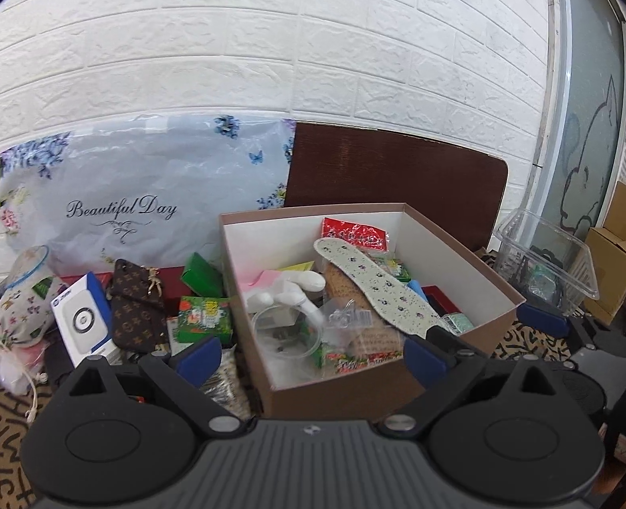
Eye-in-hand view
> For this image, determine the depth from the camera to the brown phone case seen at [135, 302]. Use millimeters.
290 millimeters
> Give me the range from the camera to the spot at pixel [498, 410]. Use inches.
2 inches
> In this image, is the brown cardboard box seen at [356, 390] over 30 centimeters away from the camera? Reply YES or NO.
NO
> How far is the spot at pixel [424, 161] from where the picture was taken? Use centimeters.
47 centimeters
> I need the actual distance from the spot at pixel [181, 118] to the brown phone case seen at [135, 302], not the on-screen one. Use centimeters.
23 centimeters
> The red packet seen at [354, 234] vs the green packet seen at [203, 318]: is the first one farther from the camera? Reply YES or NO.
YES
